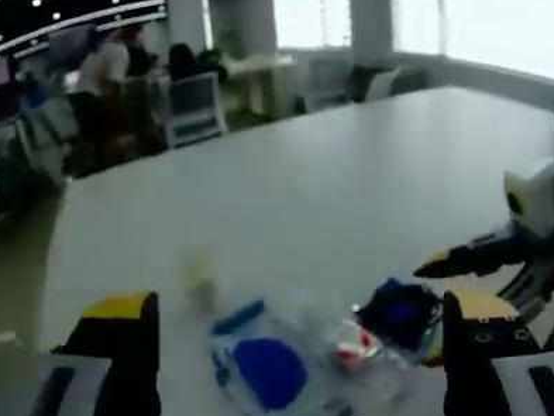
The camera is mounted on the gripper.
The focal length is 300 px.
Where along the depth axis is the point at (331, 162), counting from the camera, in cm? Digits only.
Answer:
86.3
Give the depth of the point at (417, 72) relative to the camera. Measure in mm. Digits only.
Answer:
2295
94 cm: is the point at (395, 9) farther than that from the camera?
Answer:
Yes
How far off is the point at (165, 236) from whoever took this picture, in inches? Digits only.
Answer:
24.7
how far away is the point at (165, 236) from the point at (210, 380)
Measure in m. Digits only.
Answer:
0.360
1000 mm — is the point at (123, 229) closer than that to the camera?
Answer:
Yes
